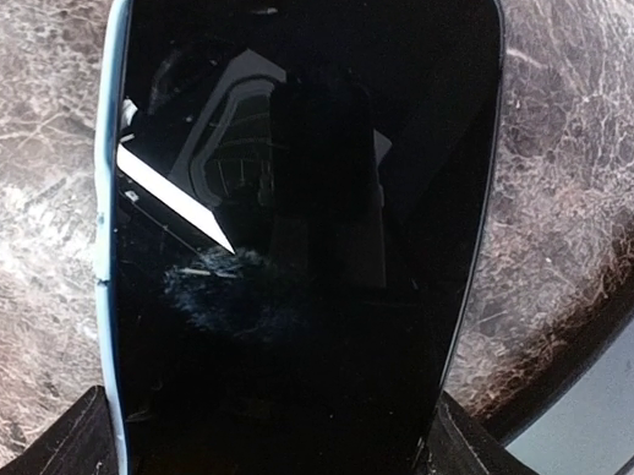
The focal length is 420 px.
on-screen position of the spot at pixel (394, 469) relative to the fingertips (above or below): below
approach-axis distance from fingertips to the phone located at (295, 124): 1.8 cm
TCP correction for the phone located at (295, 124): 0.6 cm right, 6.5 cm up
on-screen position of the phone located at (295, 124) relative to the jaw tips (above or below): above
